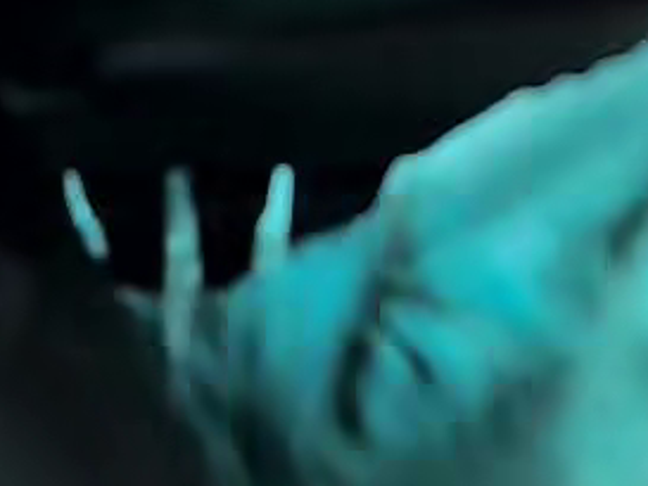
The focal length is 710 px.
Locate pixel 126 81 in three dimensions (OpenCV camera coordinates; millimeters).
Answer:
(-17, -14, 60)

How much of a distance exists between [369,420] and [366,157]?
0.080 m

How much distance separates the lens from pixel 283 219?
0.460ft

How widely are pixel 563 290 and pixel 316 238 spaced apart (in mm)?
63

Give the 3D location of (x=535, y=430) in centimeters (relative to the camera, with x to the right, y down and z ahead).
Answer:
(4.1, 3.7, 14.3)

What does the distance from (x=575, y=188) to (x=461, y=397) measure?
2.34 inches

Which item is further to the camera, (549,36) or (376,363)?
(376,363)

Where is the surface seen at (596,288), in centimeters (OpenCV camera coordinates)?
(5.8, 1.0, 16.2)

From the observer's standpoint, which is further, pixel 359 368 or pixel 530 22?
pixel 359 368

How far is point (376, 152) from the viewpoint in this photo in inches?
2.83

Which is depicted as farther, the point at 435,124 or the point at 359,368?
the point at 359,368

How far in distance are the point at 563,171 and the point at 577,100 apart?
19 mm

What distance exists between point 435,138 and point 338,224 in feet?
0.136

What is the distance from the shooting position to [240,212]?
141 millimetres

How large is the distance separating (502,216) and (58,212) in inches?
4.89

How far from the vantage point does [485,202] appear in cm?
17.2

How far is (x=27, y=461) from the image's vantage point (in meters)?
0.062

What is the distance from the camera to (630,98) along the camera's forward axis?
0.613 ft

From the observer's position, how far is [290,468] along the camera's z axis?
0.133 metres

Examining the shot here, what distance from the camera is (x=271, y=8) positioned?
0.056m

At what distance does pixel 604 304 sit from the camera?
0.526 ft
